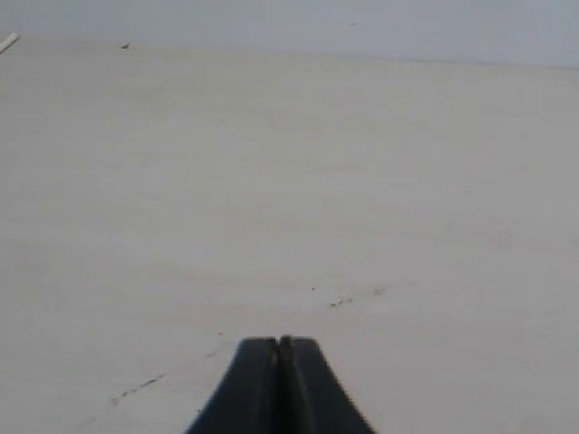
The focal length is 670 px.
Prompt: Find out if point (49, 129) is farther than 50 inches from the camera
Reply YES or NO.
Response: NO.

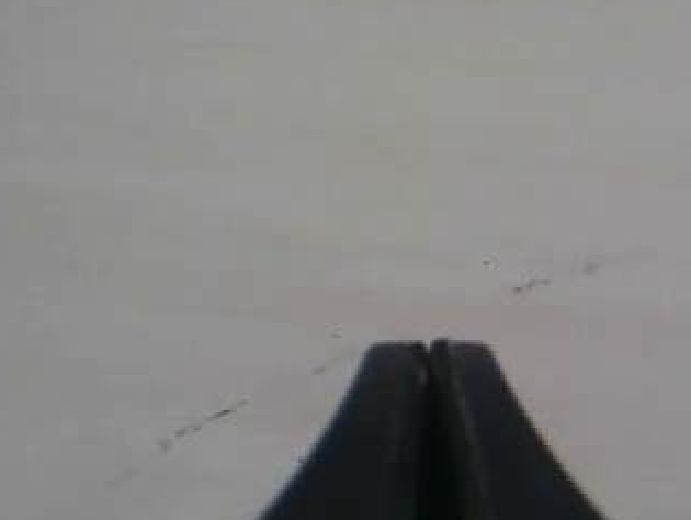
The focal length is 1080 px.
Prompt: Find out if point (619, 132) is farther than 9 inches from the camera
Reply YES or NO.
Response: YES.

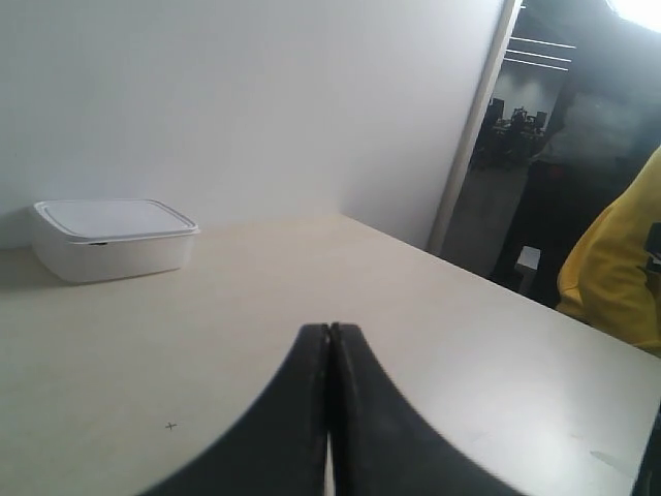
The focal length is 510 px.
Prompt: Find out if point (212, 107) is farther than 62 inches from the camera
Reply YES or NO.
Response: NO.

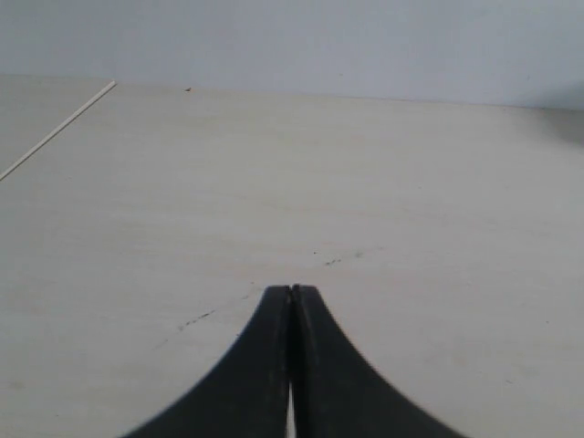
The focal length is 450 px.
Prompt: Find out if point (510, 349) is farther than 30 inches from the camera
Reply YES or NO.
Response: NO.

